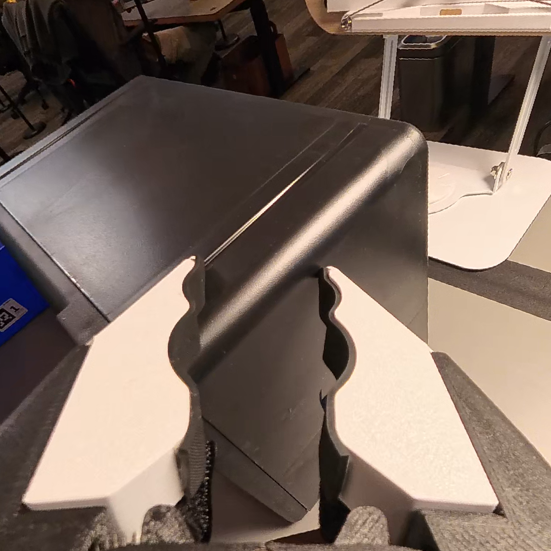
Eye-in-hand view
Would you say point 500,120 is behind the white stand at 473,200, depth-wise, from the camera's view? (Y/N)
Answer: Y.
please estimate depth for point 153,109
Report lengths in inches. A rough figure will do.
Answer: Around 11 in.
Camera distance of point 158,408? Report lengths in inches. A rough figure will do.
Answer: Around 3 in.
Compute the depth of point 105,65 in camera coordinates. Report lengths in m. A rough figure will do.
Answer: Around 2.08 m.
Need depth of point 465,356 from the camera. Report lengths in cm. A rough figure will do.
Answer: Around 32 cm.
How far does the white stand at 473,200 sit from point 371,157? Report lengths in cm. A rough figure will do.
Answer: Around 30 cm.
